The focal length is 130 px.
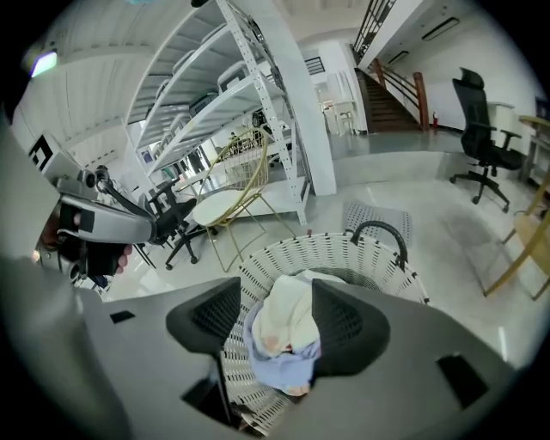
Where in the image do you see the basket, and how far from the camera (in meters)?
[257, 276], 0.350 meters

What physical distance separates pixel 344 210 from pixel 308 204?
347 millimetres

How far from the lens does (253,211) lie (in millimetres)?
1121

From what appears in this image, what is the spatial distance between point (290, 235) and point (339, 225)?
35.3cm

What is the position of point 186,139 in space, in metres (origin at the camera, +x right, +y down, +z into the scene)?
(-0.884, -0.789, 1.015)

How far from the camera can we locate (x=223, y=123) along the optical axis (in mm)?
1158

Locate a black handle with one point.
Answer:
[378, 229]

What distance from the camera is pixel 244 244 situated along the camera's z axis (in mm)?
1042

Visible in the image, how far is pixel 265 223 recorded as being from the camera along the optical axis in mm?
1197

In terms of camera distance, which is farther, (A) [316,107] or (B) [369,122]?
(B) [369,122]

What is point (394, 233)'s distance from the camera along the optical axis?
16.5cm

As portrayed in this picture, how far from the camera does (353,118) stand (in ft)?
7.235

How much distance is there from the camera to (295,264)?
1.221ft

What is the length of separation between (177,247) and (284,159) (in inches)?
53.02

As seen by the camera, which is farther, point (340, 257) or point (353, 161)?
point (353, 161)

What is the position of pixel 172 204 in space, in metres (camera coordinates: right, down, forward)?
(-0.896, -0.129, 0.940)

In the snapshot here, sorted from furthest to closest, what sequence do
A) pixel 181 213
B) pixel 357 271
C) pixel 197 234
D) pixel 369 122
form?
pixel 369 122 > pixel 197 234 > pixel 181 213 > pixel 357 271

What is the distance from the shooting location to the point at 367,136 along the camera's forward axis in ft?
6.045

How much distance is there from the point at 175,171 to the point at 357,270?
6279mm
